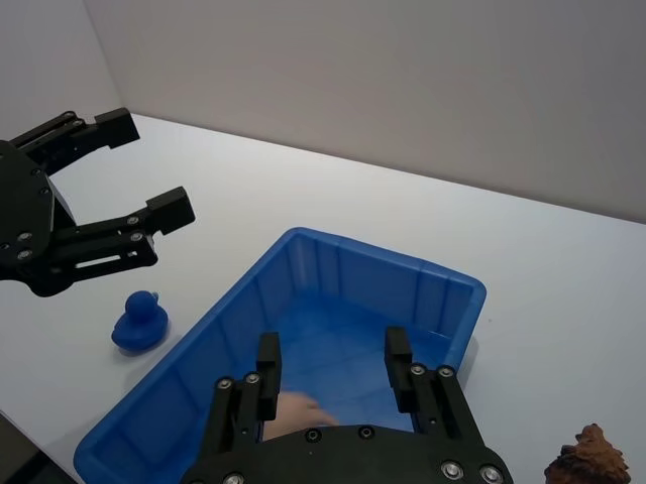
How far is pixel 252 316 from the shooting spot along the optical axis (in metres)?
0.328

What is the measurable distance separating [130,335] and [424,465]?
0.322 m

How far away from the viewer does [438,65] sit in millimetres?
490

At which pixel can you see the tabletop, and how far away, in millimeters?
(565,263), 413 millimeters

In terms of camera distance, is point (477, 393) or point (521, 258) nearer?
point (477, 393)

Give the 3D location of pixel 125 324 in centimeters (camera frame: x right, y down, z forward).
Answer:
(-18.1, 7.4, 35.8)

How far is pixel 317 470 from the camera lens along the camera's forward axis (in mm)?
100

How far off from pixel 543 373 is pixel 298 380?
19.8 cm

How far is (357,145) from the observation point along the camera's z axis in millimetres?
612

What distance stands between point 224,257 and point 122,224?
26.0 centimetres

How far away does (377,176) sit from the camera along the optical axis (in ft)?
1.845

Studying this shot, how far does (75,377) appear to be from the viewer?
349 millimetres

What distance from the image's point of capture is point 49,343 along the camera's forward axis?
37.9cm

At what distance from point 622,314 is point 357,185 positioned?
12.95 inches

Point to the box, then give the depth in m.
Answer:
(332,265), 0.360 m

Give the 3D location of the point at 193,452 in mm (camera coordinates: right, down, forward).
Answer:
(-95, 151, 283)

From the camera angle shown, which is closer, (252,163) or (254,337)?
(254,337)

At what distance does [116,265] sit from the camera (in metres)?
0.197

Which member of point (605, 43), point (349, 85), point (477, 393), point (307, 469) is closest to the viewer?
point (307, 469)
